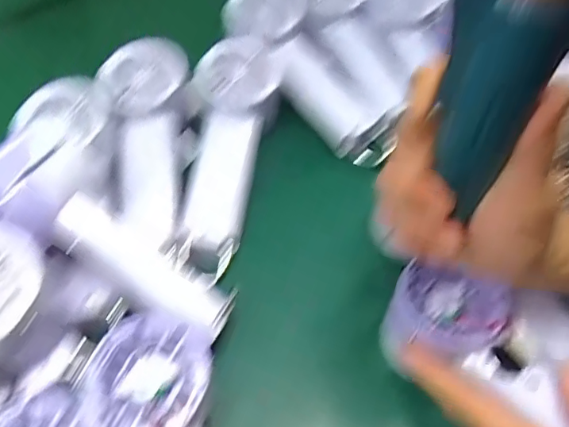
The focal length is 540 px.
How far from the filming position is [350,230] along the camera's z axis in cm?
46.6

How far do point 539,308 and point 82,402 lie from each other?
271 mm

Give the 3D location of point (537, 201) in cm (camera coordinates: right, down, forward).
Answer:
(11.3, -0.6, 24.0)

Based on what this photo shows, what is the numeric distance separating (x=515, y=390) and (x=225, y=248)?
0.679 ft

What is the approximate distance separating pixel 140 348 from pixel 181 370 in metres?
0.025

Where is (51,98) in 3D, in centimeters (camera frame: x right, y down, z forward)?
(-16.9, -8.3, 38.8)

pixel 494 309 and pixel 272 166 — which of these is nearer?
pixel 494 309

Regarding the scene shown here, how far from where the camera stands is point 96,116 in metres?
0.392

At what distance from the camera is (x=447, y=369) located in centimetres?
30.8

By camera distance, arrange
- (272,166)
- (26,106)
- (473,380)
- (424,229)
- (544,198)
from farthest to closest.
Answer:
(272,166)
(26,106)
(473,380)
(424,229)
(544,198)

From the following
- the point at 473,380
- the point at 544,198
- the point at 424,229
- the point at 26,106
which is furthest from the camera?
the point at 26,106

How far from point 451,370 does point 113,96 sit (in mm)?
299

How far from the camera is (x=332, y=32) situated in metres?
0.499

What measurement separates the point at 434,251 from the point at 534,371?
102 mm

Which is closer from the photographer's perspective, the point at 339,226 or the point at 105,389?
the point at 105,389

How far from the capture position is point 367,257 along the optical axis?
483 millimetres

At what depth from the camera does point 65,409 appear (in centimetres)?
27.7

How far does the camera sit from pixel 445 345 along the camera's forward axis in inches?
12.18

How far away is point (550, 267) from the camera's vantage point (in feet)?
0.929

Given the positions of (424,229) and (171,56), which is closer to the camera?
(424,229)

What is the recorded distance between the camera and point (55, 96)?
389mm

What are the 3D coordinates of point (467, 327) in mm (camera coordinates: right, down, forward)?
(109, 68, 321)

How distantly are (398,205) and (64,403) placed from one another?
0.656 ft
